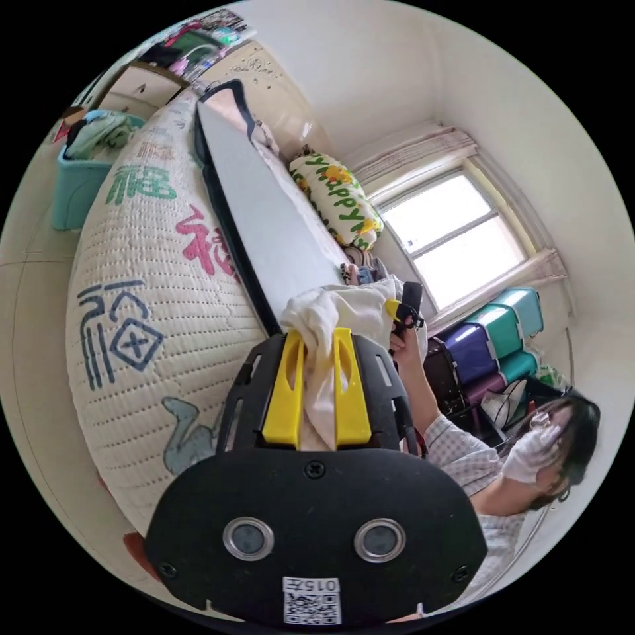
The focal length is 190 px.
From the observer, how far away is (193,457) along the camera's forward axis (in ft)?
0.27

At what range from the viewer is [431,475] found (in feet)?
0.13

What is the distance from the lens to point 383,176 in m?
1.71

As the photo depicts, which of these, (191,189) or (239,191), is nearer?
(191,189)

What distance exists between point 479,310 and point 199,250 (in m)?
2.07

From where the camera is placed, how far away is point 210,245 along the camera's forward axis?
18.8 centimetres

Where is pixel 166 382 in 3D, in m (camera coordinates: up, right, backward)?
(-0.039, -0.104, -0.095)

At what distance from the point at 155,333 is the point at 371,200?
2.50 m

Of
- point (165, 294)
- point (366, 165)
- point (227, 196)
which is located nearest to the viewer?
point (165, 294)

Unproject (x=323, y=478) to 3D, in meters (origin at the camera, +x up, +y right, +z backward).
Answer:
(-0.045, 0.001, -0.043)

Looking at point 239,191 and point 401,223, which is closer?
point 239,191

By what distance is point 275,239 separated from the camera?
33.8 centimetres

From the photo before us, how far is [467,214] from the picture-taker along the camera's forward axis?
1670 millimetres

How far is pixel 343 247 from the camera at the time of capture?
1699 mm

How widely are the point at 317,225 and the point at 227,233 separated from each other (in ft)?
2.94

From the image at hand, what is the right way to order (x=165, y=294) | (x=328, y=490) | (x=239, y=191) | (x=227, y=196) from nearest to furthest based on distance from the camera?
(x=328, y=490) < (x=165, y=294) < (x=227, y=196) < (x=239, y=191)

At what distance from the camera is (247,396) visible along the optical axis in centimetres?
7.4

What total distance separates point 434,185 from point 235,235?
2834 mm

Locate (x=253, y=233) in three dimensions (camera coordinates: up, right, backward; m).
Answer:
(0.150, -0.110, -0.270)

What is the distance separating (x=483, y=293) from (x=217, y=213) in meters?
2.15

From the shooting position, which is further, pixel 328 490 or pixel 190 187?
pixel 190 187

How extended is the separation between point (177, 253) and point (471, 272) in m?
2.57

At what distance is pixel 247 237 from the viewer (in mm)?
246
